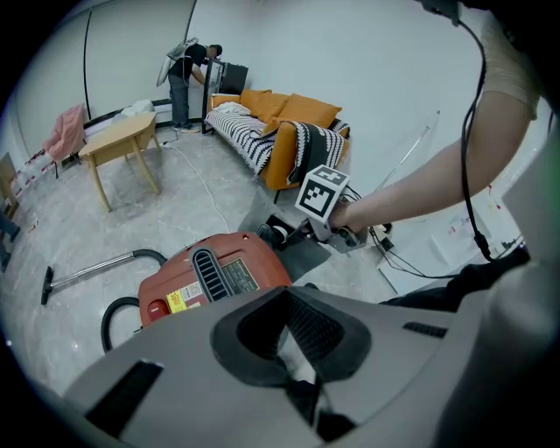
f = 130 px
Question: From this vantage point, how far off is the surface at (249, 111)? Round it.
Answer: around 1.26 m

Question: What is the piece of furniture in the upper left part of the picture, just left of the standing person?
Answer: It is a light wooden table.

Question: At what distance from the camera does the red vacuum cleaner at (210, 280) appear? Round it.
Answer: around 0.15 m

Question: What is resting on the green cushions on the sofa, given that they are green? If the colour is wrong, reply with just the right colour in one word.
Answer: Orange

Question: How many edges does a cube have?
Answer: A cube has twelve edges.

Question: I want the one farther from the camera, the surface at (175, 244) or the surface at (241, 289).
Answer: the surface at (175, 244)

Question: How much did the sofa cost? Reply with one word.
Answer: Unknown

